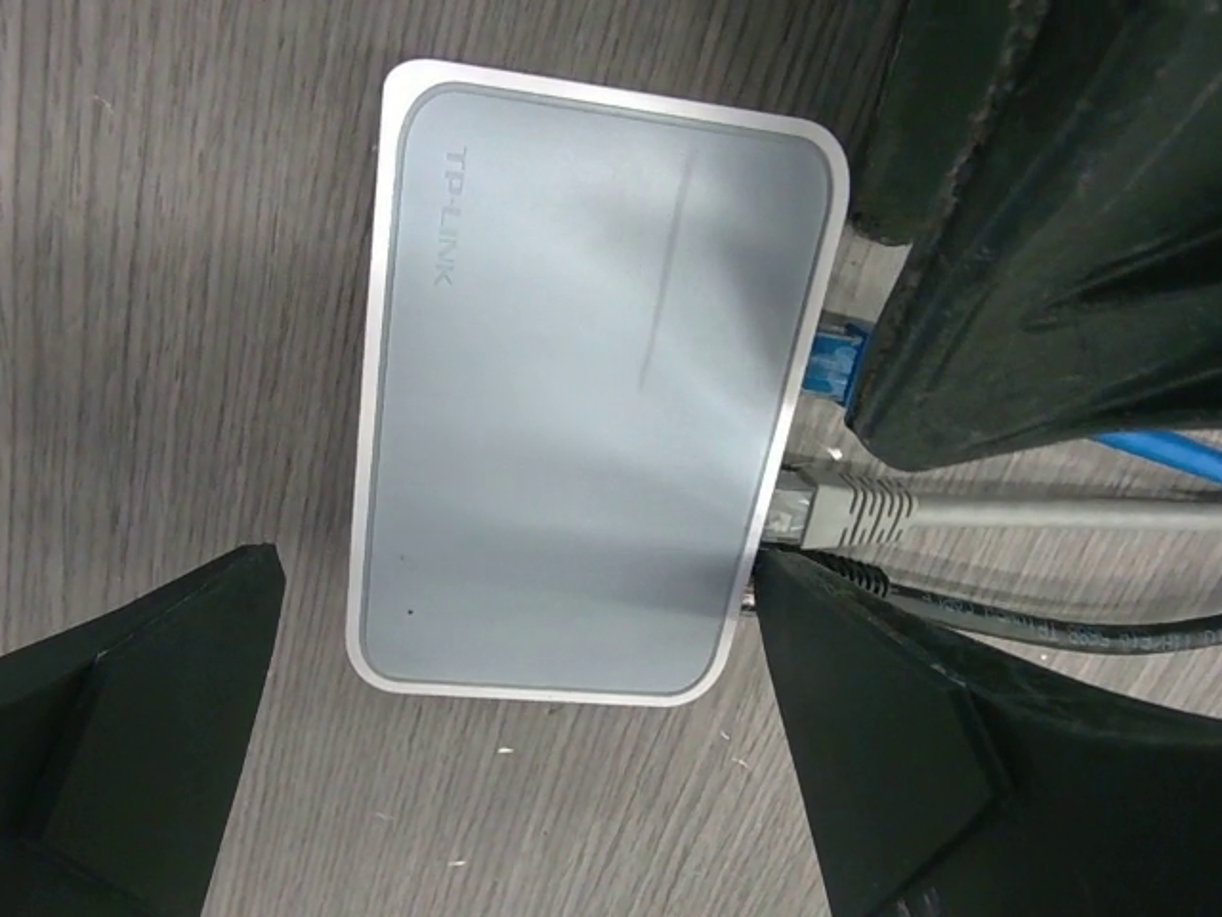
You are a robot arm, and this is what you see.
Can you estimate how wide the white switch actually is?
~0.07 m.
Judging from the image, how far is the white switch at [590, 402] from the blue plug at [833, 363]?
~0.04 m.
Checking: how far is the blue plug from my camera right now?
~0.14 m.
Guess how far the white switch is from the lens.
~0.13 m.
